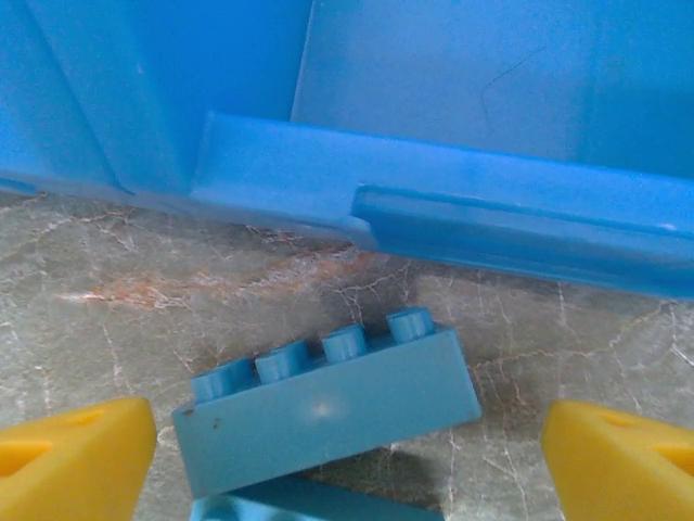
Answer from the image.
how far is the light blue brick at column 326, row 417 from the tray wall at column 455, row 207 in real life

0.050 m.

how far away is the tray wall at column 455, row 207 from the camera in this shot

0.068 m.

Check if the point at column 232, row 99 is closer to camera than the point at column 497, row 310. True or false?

True.

